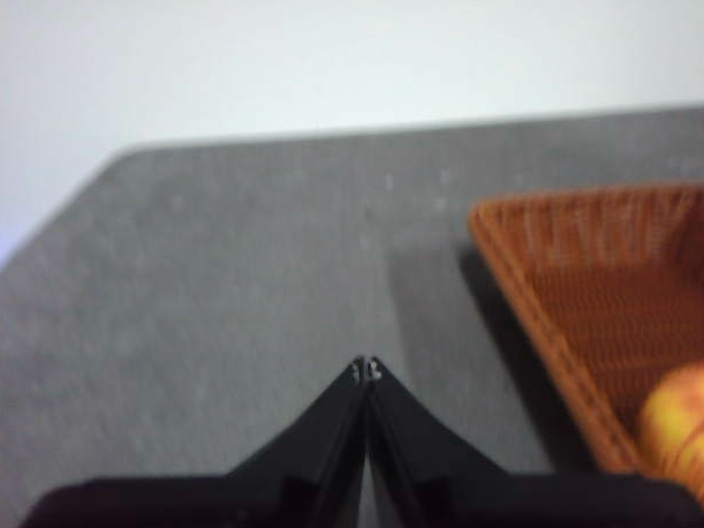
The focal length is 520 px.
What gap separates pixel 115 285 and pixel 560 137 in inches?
21.39

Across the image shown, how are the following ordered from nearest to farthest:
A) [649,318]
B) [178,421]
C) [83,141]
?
[178,421] → [649,318] → [83,141]

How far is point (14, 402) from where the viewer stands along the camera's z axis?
0.330 meters

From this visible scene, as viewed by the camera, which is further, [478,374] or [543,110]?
[543,110]

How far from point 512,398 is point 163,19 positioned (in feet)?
2.024

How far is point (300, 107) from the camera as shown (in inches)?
28.60

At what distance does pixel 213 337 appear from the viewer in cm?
37.1

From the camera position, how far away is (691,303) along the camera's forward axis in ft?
1.152

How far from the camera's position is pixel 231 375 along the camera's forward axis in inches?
13.29

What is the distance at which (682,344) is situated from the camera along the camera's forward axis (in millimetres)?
319

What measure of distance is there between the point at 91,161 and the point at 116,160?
6.7 cm

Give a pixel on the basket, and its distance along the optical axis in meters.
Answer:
(588, 292), 0.371 meters

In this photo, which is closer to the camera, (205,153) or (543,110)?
(205,153)

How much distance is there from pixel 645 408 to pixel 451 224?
0.294 m

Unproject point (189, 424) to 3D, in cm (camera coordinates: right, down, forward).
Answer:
(-9.4, 9.3, 30.5)

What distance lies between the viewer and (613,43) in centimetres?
70.7

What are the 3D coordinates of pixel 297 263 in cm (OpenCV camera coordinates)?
(-4.6, 0.0, 44.8)

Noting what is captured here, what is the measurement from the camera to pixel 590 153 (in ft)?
2.007
